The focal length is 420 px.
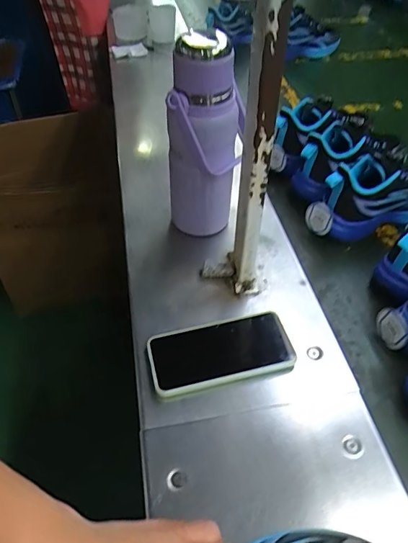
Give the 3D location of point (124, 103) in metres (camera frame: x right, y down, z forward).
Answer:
(-0.234, -0.495, 1.246)

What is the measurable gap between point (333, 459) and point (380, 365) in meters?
0.148

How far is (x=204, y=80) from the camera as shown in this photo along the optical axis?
481 mm

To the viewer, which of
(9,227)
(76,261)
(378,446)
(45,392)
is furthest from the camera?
(45,392)

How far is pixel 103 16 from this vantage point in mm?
1396

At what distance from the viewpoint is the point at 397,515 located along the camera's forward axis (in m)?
0.374

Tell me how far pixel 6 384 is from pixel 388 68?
5.038 feet

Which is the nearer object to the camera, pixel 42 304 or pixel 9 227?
pixel 9 227

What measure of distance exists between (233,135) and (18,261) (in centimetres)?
90.6

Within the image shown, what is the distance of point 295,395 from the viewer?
1.519 feet

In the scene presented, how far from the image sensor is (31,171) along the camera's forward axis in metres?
1.427

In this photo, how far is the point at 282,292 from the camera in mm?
568

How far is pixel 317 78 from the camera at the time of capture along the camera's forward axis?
119.2cm

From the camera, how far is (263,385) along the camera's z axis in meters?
0.471

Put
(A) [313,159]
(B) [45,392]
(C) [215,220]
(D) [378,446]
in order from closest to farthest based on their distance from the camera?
(D) [378,446]
(C) [215,220]
(A) [313,159]
(B) [45,392]

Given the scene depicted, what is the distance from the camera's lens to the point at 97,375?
1.462m

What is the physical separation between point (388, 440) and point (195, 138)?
1.312 feet

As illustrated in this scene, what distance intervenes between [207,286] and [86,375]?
1026 mm

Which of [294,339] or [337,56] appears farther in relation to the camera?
[337,56]

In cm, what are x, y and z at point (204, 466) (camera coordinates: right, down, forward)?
(0.0, 18.9, 41.2)

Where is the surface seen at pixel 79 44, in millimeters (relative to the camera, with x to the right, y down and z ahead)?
(-397, -725, 1353)

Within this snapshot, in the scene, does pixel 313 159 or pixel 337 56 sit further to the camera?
pixel 337 56

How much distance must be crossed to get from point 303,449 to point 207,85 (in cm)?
40.6
